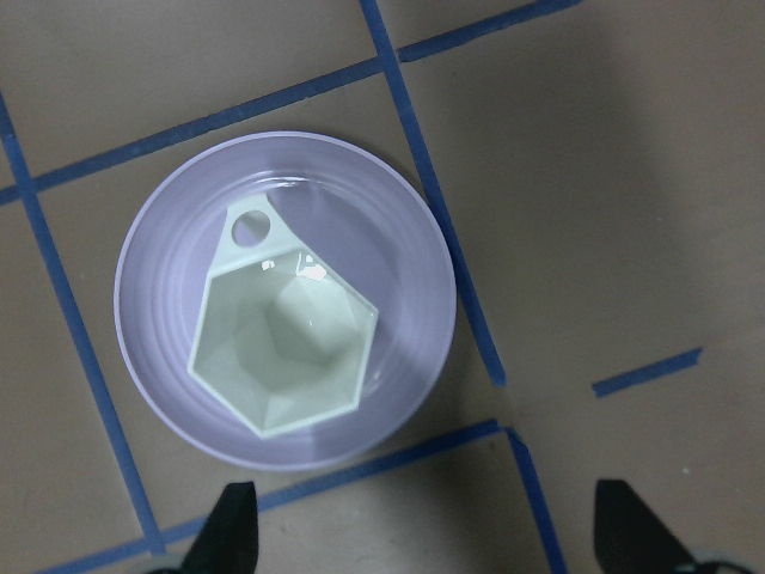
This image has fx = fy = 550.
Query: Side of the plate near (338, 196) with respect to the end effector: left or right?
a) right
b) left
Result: b)
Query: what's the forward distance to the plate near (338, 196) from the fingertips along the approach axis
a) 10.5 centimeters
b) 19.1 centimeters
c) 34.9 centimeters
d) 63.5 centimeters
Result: b)
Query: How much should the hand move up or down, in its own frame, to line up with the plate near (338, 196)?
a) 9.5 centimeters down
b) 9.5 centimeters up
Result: b)
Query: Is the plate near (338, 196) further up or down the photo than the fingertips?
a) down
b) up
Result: b)
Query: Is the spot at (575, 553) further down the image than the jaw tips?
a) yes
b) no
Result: a)
